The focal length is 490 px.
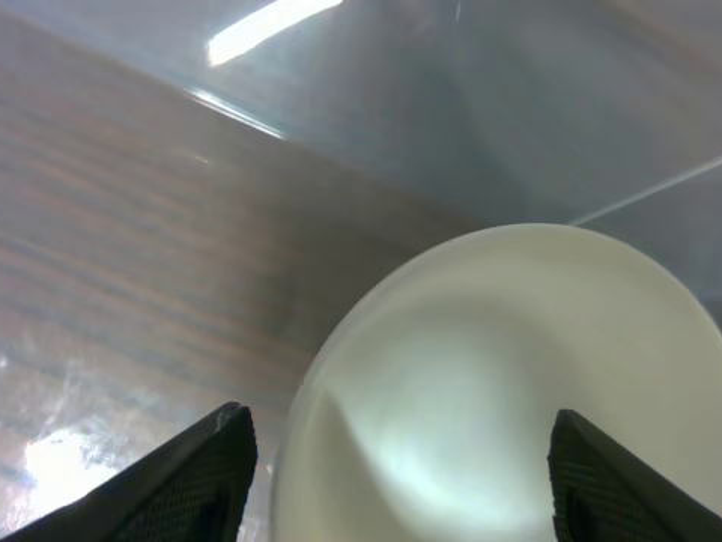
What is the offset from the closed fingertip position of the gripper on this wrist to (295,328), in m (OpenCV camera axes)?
(-0.026, -0.017, 0.052)

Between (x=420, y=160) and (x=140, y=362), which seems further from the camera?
(x=420, y=160)

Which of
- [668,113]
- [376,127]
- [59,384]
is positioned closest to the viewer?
[59,384]

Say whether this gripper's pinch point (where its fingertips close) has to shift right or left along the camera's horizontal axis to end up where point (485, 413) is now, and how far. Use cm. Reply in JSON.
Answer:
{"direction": "right", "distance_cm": 3.2}

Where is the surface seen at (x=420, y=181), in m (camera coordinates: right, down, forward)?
(0.020, -0.030, 0.161)

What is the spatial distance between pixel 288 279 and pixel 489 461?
3.34 inches

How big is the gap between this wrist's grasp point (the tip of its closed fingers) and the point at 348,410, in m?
0.050

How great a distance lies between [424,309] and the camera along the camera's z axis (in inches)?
5.74

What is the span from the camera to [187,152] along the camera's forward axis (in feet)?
0.473

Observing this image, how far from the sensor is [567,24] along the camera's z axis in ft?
0.587

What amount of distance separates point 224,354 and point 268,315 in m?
0.016

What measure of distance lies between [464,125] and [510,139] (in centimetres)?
1.8

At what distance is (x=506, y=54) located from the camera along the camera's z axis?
0.563 ft

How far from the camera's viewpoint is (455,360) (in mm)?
149

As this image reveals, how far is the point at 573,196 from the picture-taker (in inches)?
6.86

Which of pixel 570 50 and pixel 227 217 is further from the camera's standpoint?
pixel 570 50

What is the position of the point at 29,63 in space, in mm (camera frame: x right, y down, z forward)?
(-90, -56, 138)

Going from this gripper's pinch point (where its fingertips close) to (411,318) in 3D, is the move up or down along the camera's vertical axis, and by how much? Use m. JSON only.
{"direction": "up", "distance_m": 0.020}

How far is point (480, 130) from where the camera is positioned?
0.548 ft

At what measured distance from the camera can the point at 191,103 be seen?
0.147m

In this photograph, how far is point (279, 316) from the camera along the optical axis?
0.146 meters

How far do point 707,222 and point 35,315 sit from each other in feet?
0.774

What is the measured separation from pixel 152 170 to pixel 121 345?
1.93 inches

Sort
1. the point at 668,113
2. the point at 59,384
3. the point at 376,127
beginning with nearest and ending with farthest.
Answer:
the point at 59,384, the point at 376,127, the point at 668,113

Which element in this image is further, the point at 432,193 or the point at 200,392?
the point at 432,193

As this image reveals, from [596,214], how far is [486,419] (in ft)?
0.286

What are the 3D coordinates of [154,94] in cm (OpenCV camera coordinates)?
(-5.9, -5.1, 14.5)
